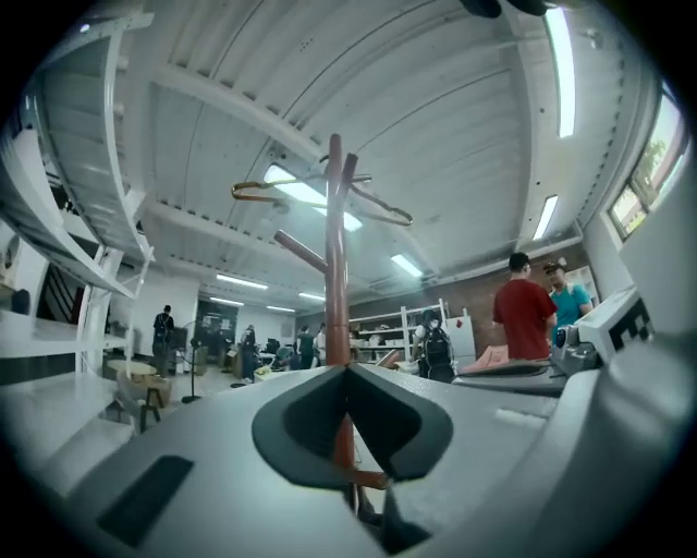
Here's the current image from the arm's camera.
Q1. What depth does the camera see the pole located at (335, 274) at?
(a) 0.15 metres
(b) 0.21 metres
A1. (b)

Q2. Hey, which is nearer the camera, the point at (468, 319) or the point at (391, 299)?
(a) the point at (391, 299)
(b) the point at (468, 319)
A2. (b)

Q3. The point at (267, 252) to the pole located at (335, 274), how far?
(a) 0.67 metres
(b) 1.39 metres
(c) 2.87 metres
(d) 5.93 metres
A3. (c)

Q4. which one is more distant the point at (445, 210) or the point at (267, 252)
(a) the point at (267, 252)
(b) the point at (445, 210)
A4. (a)

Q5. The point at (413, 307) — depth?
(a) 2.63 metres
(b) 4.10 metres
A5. (b)

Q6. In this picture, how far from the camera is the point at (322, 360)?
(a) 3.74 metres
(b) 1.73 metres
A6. (a)

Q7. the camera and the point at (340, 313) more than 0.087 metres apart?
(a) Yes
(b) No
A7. (a)

